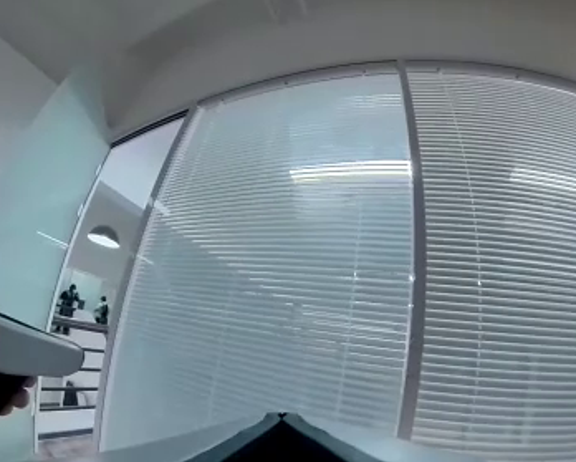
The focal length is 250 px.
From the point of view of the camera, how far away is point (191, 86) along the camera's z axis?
4.928 ft

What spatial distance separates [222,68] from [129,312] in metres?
1.443

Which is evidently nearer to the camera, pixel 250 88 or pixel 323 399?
pixel 323 399

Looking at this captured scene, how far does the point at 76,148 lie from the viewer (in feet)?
5.298

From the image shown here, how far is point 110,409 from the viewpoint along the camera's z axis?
663 millimetres

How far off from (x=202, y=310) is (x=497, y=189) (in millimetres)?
971

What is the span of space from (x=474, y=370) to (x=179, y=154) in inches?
56.41

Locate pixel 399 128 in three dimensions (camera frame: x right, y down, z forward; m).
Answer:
(0.389, -0.373, 0.849)

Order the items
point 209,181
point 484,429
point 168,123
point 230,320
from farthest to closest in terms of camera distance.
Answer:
point 168,123 → point 209,181 → point 230,320 → point 484,429

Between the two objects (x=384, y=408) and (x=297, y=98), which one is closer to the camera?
(x=384, y=408)

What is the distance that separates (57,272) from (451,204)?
2.184m

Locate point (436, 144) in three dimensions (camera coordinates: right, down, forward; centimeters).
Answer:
(47.7, -29.6, 76.2)

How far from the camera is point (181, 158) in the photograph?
3.959 feet

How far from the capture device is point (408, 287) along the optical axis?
583 mm

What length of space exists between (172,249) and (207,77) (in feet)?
3.844

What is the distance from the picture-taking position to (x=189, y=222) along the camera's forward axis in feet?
3.137

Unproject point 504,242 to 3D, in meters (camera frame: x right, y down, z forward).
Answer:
(0.563, 0.003, 0.546)

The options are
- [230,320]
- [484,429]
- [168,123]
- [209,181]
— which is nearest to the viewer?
[484,429]

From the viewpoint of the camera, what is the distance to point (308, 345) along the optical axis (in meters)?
0.592

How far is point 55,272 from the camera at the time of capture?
1324 millimetres

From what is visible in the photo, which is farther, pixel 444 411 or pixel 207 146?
pixel 207 146

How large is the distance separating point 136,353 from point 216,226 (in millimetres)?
562

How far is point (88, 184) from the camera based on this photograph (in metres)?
1.663
